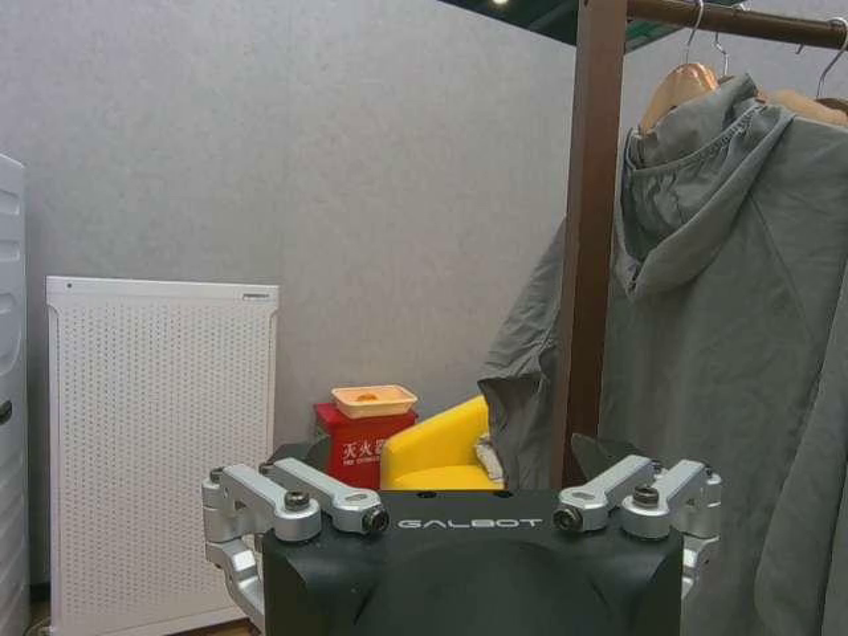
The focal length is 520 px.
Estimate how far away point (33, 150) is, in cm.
152.6
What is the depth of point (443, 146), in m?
2.131
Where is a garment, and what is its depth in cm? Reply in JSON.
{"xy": [732, 217], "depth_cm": 43.7}
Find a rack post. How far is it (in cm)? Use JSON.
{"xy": [592, 162], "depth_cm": 53.3}
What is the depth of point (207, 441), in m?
1.469
